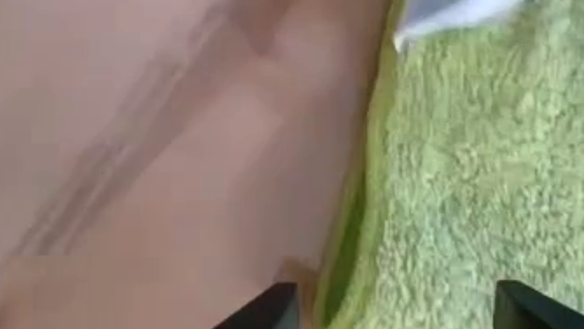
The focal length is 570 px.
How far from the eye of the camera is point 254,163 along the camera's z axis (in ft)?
0.45

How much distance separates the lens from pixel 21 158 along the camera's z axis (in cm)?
12.1

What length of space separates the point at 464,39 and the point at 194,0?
75mm

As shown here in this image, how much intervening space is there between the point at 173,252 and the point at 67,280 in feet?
0.07

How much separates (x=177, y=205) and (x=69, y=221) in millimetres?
22

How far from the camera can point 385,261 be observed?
0.471 feet

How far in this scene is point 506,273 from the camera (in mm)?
155

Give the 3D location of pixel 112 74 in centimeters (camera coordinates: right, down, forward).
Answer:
(-3.8, -1.9, 12.9)

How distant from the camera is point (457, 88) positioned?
0.16m

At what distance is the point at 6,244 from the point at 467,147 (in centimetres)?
11.5

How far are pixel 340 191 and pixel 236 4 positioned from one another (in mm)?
51

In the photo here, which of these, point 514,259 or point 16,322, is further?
point 514,259

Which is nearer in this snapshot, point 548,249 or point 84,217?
point 84,217

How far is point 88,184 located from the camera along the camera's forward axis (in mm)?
124

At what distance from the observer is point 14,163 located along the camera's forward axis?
0.12 metres

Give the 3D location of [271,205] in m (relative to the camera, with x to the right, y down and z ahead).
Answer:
(-0.005, 0.010, 0.137)

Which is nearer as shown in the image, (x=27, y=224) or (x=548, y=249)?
(x=27, y=224)

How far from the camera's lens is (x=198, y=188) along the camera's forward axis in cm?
13.2

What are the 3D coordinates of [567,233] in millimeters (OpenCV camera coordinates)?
(84, 21, 166)

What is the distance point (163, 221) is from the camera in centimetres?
12.8
